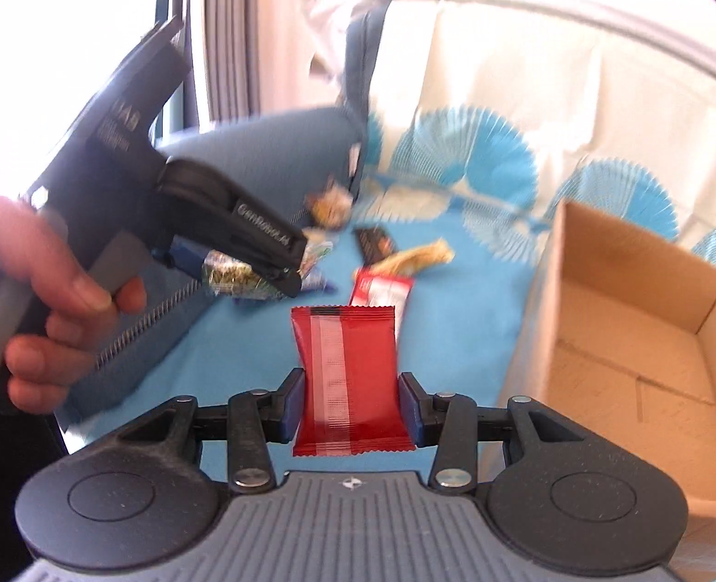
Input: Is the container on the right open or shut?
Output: It is open at the side facing the camera, so its inside can be seen.
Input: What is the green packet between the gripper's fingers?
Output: The packet there is red, not green.
Input: Work out how far the spot at pixel (228, 275) is from the camera's viewpoint.
Output: About 241 mm.
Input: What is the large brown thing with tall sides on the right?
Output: A cardboard box
Input: How far is it from the red snack packet at pixel (350, 380) over to the spot at pixel (228, 275)?
Output: About 153 mm.
Input: What's the 3D distance the red-and-white packet at pixel (380, 289) to the point at (365, 166)?
Output: About 369 mm.
